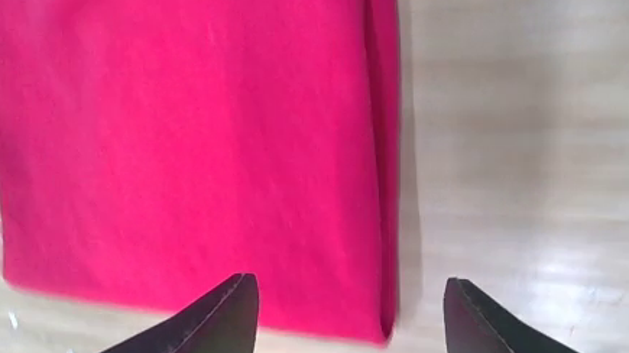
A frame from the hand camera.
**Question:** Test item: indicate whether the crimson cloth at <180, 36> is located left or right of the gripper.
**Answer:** Left for the crimson cloth at <180, 36>.

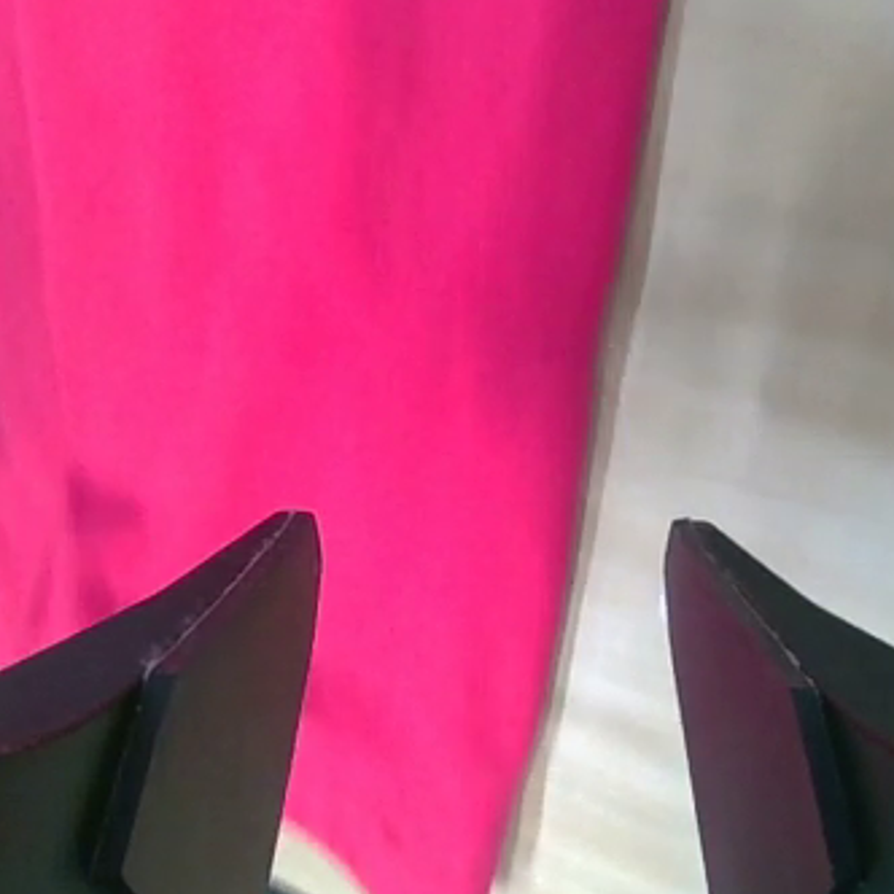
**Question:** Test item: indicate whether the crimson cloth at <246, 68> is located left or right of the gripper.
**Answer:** Left for the crimson cloth at <246, 68>.

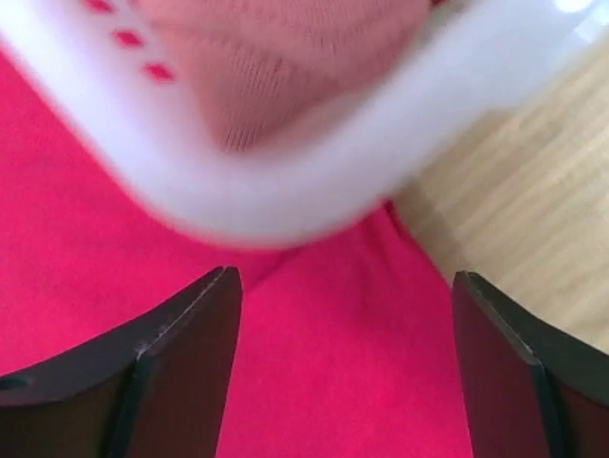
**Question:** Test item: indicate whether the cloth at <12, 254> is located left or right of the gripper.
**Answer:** Left for the cloth at <12, 254>.

